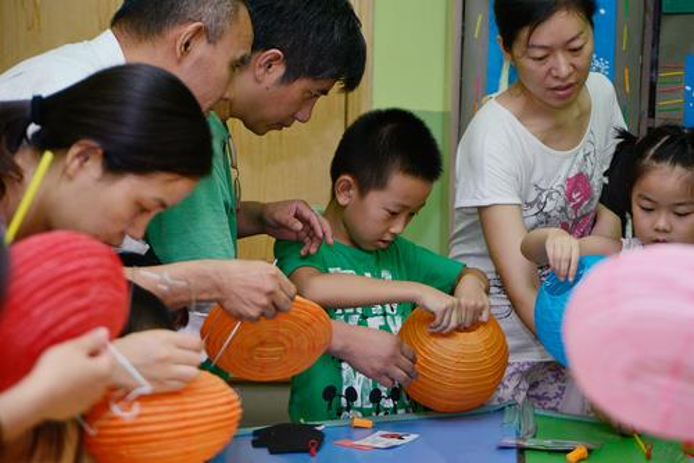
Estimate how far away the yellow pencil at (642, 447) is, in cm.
169.5
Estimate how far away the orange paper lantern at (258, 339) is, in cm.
155.5
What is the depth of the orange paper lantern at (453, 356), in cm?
180.4
